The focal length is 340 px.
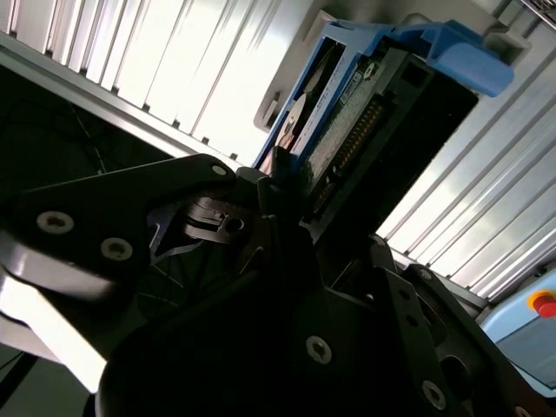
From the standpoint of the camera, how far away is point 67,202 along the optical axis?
0.241 feet

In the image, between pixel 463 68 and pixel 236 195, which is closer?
pixel 463 68

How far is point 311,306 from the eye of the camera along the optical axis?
7.7cm

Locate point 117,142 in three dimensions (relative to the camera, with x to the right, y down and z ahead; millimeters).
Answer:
(-615, -250, 1320)

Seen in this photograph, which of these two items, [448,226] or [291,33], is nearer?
[291,33]

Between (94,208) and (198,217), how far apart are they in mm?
36

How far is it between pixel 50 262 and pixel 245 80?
36.4 cm

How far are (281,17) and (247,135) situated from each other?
13.4cm

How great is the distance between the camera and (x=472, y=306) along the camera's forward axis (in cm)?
53.2

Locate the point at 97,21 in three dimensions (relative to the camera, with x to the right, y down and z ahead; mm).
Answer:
(-195, -202, 370)

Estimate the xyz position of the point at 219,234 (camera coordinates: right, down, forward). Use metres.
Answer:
(-0.018, 0.009, 0.109)

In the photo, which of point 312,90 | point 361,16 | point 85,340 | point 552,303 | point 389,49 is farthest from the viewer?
point 552,303

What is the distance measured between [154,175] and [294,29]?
0.328 metres

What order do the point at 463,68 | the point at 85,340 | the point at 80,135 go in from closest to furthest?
1. the point at 85,340
2. the point at 463,68
3. the point at 80,135

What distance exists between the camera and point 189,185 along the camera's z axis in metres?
0.098

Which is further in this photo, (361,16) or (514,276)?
(514,276)

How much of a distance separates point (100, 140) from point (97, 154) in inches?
2.35

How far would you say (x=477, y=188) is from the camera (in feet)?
1.443

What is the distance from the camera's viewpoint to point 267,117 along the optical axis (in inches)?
14.72

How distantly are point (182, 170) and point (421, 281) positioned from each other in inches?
3.54

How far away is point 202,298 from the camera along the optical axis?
75mm

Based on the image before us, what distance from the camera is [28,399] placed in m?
1.535

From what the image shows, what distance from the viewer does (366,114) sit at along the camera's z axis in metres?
0.111
